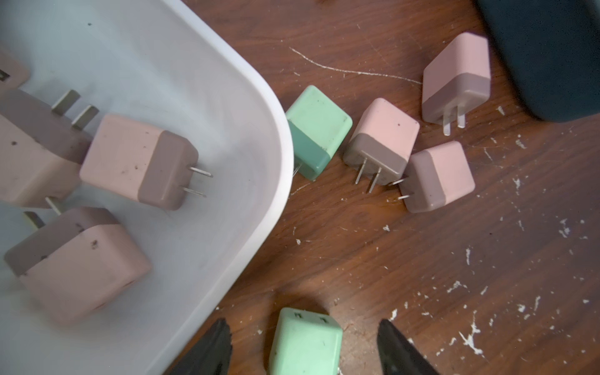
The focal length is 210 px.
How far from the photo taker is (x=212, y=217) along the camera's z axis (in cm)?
14.4

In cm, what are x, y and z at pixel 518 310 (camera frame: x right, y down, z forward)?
(19.9, 8.9, 19.0)

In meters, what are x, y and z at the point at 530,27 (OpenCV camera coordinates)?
(0.192, -0.139, 0.176)

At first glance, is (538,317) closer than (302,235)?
No

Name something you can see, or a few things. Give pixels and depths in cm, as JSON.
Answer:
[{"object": "mint plug", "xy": [305, 344], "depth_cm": 12.6}]

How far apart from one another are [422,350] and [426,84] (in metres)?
0.206

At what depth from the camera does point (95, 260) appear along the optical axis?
0.355ft

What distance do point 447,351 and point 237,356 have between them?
167mm

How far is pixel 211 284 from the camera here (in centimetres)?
8.6

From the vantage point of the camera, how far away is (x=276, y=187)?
0.094 m

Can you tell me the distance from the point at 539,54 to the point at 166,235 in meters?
0.325

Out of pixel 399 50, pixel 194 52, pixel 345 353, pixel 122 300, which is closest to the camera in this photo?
pixel 194 52

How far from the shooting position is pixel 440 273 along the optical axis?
17.7cm

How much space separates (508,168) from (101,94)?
0.340 metres

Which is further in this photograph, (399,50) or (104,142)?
(399,50)

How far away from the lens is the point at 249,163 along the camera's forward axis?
145mm

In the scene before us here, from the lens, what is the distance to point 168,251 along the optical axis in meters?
0.138

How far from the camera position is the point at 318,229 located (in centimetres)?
16.0
